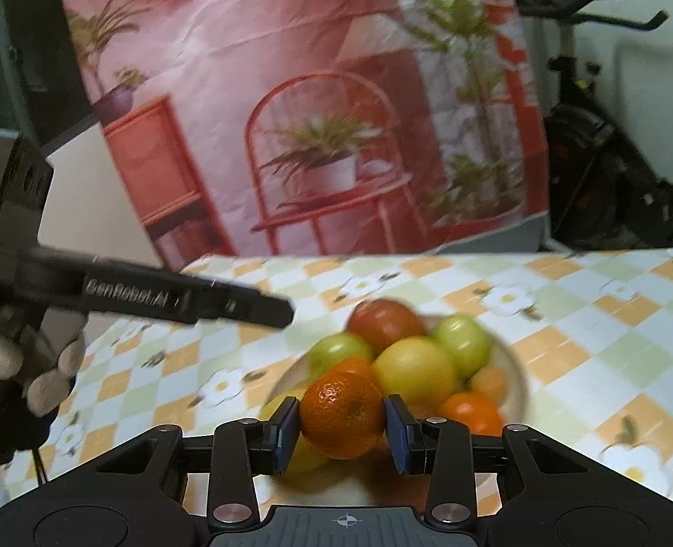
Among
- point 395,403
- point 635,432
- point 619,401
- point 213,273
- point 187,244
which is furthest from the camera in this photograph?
point 187,244

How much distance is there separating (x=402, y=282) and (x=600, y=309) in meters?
0.23

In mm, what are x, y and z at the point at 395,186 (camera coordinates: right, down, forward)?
(167, -250, 1035)

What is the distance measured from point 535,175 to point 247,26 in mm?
989

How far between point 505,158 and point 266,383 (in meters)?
1.05

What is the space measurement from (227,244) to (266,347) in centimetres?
65.5

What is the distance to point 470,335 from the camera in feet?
0.81

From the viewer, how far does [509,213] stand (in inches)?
44.67

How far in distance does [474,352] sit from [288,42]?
90.3 cm

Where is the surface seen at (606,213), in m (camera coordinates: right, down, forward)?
(0.880, -0.228, 0.974)

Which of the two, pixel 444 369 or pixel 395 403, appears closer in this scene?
pixel 395 403

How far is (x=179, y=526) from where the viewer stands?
0.155 feet

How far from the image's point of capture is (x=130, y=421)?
1.131ft

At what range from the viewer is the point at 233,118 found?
0.87 m

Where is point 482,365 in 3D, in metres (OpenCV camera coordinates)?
(0.105, 0.064, 0.245)

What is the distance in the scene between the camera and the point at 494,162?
105.6 centimetres

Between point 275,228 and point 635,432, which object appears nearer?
point 635,432

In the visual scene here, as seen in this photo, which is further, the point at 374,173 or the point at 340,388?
the point at 374,173

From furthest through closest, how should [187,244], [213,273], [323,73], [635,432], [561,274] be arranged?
[187,244], [323,73], [213,273], [561,274], [635,432]

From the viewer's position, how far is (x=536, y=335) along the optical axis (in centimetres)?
28.5

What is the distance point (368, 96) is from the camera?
3.025 ft

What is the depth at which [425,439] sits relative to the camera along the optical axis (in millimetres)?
95

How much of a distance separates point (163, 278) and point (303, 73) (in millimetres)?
895
